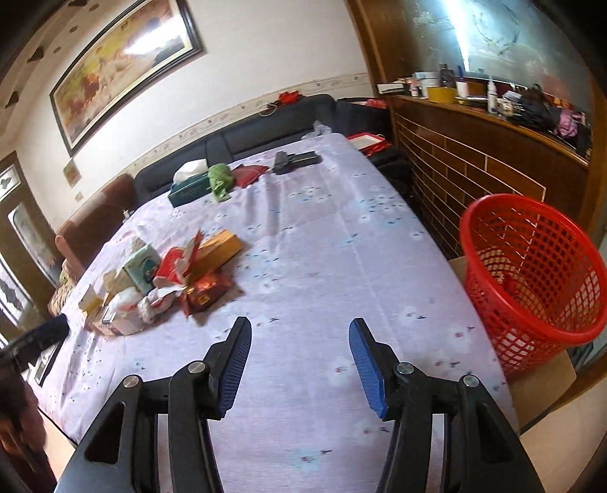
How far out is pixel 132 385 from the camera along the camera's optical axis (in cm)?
5.9

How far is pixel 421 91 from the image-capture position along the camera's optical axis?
2.208 feet

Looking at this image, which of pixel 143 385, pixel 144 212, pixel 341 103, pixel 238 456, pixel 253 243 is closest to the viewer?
pixel 143 385

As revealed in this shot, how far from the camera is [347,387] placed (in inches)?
6.14

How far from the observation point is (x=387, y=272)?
225 millimetres

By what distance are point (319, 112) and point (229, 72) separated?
799 millimetres

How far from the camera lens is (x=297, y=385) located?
16.9 cm

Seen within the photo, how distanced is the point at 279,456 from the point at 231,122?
1964 millimetres

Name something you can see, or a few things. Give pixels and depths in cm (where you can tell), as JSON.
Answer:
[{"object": "red basket", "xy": [531, 273]}, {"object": "long yellow box", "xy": [220, 246], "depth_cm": 30.9}, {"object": "tissue box", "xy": [188, 187], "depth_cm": 57.0}]

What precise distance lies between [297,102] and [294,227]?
1.484 m

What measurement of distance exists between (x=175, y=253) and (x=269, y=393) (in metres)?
0.235

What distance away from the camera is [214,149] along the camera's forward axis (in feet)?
4.817

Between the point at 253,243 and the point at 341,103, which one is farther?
the point at 341,103

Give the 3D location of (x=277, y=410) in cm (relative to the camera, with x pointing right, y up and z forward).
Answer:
(-1.7, -11.6, 15.6)

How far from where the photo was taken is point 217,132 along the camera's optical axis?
1.476m

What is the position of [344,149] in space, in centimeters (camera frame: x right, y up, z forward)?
(11.5, 28.9, 53.9)

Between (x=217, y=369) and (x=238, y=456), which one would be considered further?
(x=238, y=456)

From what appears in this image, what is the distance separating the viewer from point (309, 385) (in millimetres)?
166
